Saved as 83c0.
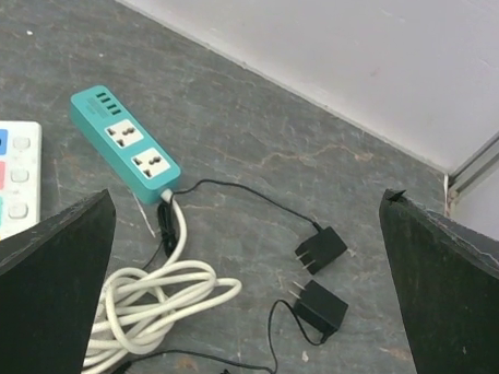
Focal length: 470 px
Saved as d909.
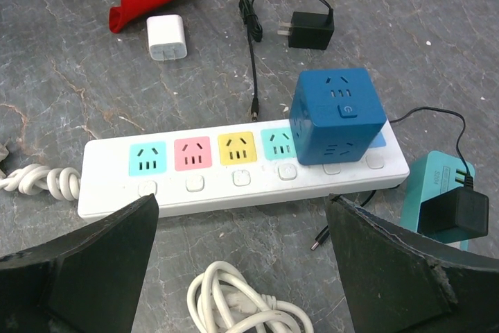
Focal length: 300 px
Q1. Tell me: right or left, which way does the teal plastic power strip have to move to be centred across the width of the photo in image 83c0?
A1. right

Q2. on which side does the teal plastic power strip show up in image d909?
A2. right

